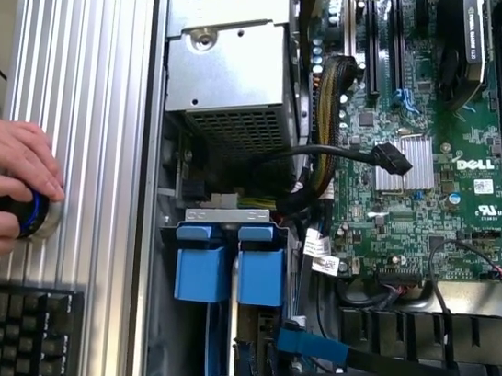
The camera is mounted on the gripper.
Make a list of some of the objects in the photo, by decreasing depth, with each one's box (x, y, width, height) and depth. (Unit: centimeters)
silver heatsink: [374, 136, 61, 55]; 29.5 cm
black power connector cable: [253, 142, 159, 34]; 23.5 cm
blue strap: [277, 328, 71, 38]; 17.4 cm

